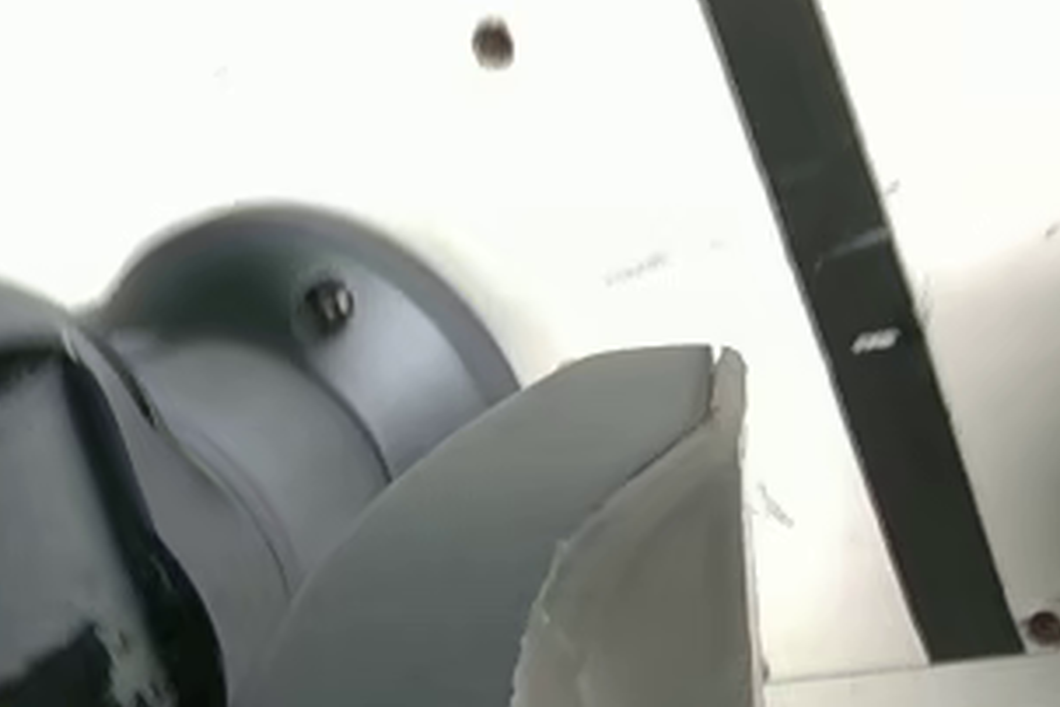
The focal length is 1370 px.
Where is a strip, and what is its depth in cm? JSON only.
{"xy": [844, 281], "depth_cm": 24.4}
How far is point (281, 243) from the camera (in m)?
0.265
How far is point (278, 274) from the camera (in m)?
0.265
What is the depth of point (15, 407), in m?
0.201
